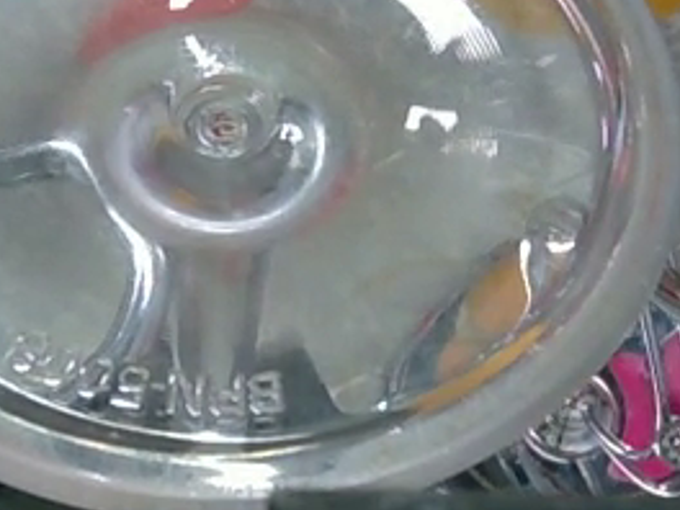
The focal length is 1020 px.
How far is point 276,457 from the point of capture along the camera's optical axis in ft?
0.25

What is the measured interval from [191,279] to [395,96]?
0.088ft

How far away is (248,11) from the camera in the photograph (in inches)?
3.92

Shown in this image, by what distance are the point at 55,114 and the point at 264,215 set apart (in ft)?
0.07

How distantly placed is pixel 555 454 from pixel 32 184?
0.31 m

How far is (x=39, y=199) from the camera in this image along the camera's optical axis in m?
0.09

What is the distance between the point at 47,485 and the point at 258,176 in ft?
0.11

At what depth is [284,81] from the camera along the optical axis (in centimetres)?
9.6

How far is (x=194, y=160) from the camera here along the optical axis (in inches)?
3.59

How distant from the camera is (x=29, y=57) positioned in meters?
0.10

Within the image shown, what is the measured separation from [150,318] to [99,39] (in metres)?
0.03

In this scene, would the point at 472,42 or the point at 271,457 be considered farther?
the point at 472,42

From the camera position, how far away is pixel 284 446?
0.08 meters

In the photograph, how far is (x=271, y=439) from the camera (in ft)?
0.25

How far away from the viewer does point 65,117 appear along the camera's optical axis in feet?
0.31

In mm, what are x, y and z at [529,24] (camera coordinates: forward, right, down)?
(97, 18, -22)

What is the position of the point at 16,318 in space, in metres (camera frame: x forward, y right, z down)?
(0.084, -0.027, 0.005)

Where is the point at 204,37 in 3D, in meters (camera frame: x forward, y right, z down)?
(0.098, -0.013, -0.021)
